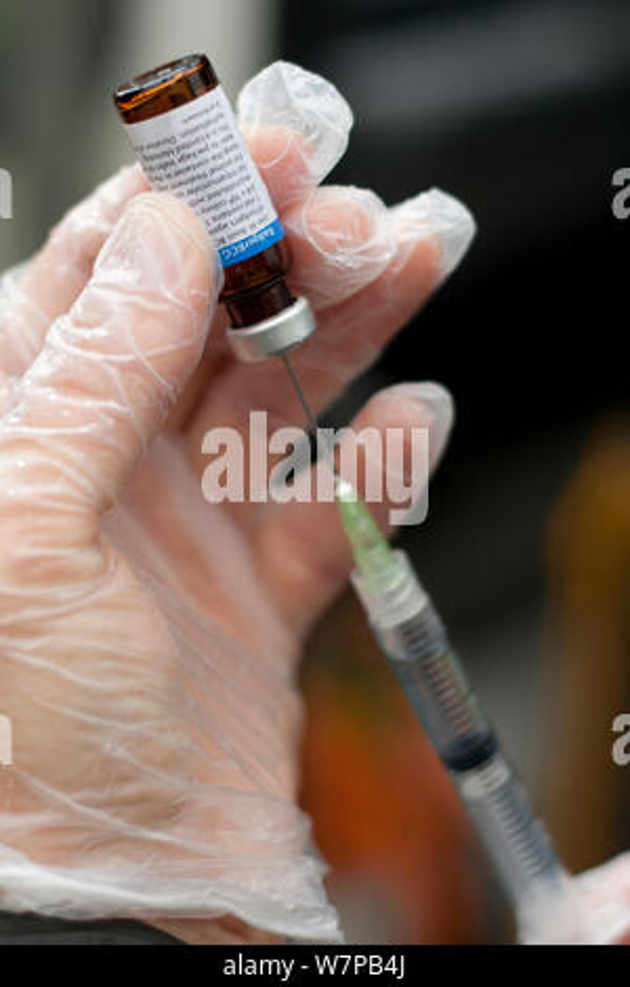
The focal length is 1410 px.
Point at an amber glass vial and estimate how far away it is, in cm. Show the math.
Position in the image: (211, 179)
Endpoints: (154, 70), (278, 313)
Size in pixels = √((278 − 154)² + (313 − 70)²) = 273 px
Real size ≈ 3.8 cm
Distance = focal length × real size / size in pixels = 1410 × 3.8 / 273 = 19.6 cm
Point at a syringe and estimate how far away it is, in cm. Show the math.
Position in the image: (458, 731)
Endpoints: (337, 484), (568, 941)
Size in pixels = √((568 − 337)² + (941 − 484)²) = 512 px
Real size ≈ 8.2 cm
Distance = focal length × real size / size in pixels = 1410 × 8.2 / 512 = 22.6 cm
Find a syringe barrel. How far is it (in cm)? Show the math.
Position in the image: (437, 687)
Endpoints: (404, 620), (475, 765)
Size in pixels = √((475 − 404)² + (765 − 620)²) = 161 px
Real size ≈ 2.6 cm
Distance = focal length × real size / size in pixels = 1410 × 2.6 / 161 = 22.8 cm
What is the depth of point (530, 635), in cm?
31.9
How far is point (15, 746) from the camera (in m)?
0.194
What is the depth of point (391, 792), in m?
0.287
